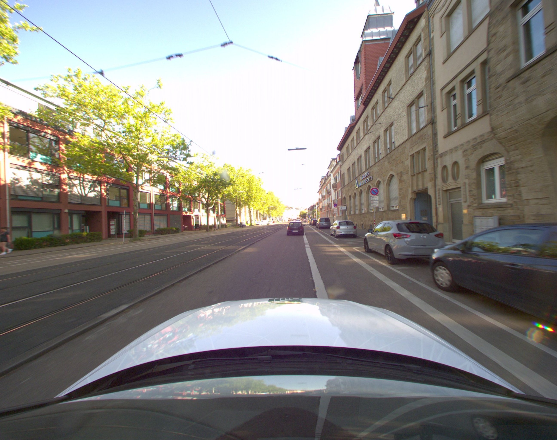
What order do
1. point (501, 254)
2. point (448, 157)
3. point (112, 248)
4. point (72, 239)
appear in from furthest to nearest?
point (72, 239) → point (112, 248) → point (448, 157) → point (501, 254)

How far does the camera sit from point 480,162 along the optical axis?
28.6 ft

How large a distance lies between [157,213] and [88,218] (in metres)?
8.94

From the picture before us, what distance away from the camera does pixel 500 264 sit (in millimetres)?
3116

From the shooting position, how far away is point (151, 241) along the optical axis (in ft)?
70.6

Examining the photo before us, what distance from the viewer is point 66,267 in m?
7.43

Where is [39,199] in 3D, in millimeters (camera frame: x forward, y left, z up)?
(17249, 20130, 1557)

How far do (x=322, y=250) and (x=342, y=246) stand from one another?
2.04 meters

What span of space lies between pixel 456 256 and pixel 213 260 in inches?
278

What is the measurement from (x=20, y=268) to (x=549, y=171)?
61.5ft

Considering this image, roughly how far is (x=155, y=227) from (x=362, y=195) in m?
29.3

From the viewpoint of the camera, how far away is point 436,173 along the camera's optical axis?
37.1 ft

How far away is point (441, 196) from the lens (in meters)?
10.9

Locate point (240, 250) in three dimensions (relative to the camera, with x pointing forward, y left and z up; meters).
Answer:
(10.62, 2.12, -1.61)

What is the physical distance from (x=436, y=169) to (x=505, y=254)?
10006 mm

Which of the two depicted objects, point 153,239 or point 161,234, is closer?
point 153,239

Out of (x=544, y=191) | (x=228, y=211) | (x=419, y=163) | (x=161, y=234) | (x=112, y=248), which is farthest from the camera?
(x=228, y=211)

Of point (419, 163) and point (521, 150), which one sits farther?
point (419, 163)

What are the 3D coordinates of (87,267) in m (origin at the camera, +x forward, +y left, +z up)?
(7.28, 6.80, -1.67)

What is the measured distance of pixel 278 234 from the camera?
22389 millimetres

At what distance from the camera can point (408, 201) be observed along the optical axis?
14271 mm

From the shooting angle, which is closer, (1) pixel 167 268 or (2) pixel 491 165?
(1) pixel 167 268

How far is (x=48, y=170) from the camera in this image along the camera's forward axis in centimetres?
1778
